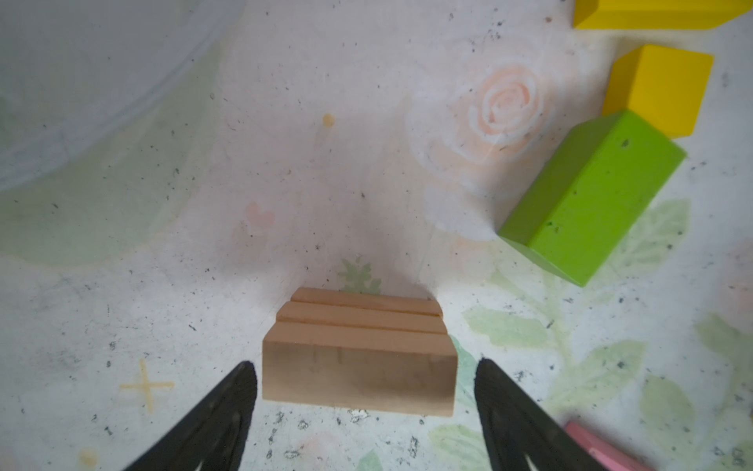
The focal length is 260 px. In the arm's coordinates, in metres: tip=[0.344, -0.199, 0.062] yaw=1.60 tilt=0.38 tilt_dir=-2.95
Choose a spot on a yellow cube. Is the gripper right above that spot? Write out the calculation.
Yellow cube: pixel (660, 77)
Spot straight below the gripper: (365, 370)
Error right in the image ≈ 0.121 m
Error up in the image ≈ 0.106 m
Image right, in the arm's axes = (cos(yaw), sin(yaw)) = (cos(1.60), sin(1.60)) = (-0.029, 1.000)
Image up, in the arm's axes = (-sin(yaw), cos(yaw)) = (-1.000, -0.029)
Move = error right * image right + error up * image up = 0.121 * (-0.029, 1.000) + 0.106 * (-1.000, -0.029) = (-0.110, 0.118) m
New position = tip + move = (0.344, -0.199) + (-0.110, 0.118) = (0.234, -0.081) m
Distance to move = sqrt((-0.110)^2 + 0.118^2) = 0.161 m
Lined up (within 0.02 m)? 0.161 >= 0.02, so no
